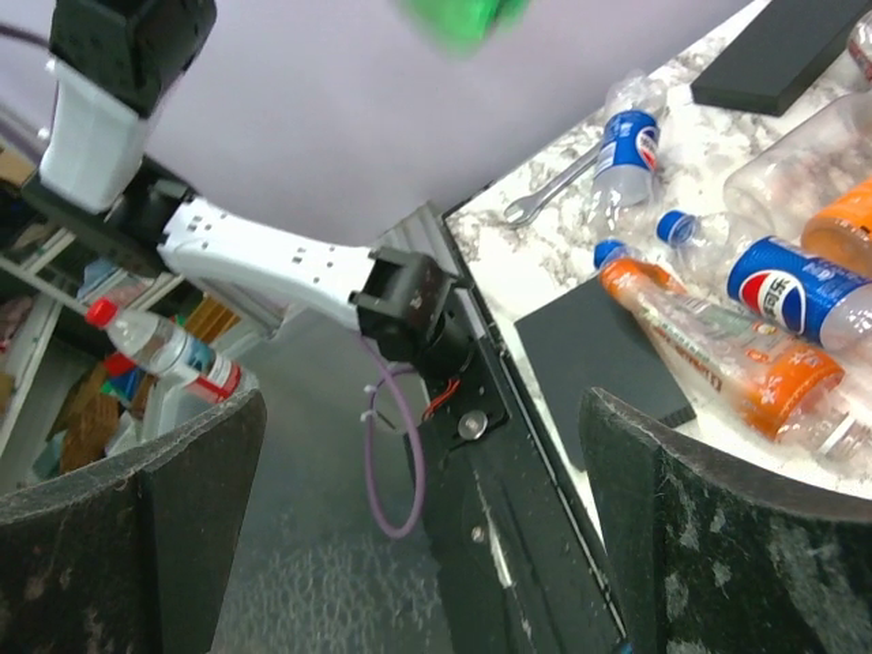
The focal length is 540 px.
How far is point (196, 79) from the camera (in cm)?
59.3
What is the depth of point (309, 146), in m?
0.673
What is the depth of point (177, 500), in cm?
10.0
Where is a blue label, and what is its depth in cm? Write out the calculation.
Position in the image: (792, 286)
Edge pixels: (737, 261), (833, 307)
Apparent size = √((833 - 737)² + (307 - 261)²) = 106 px
Physical size ≈ 7.2 cm
Depth = focal length × physical size / apparent size = 540 × 7.2 / 106 = 36.7 cm
